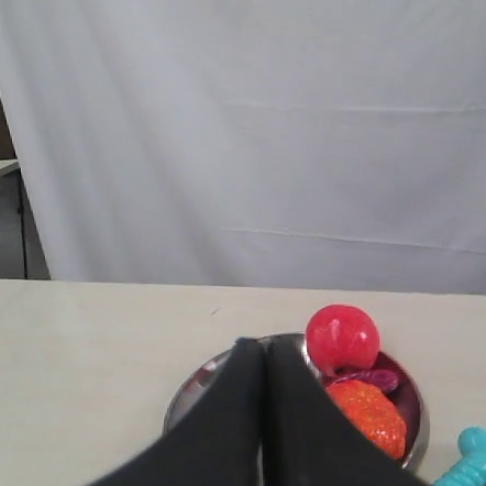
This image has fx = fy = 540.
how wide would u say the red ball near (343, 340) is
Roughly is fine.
Close to 8cm.

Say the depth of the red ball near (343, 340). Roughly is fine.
Looks like 57cm.

